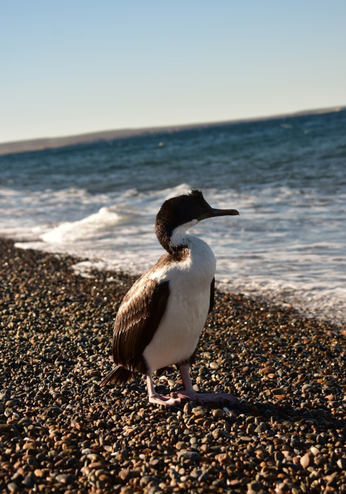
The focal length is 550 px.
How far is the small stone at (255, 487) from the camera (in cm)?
358.6
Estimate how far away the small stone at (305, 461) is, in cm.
388.7
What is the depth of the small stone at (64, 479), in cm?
366.4
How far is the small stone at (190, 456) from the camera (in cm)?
391.4
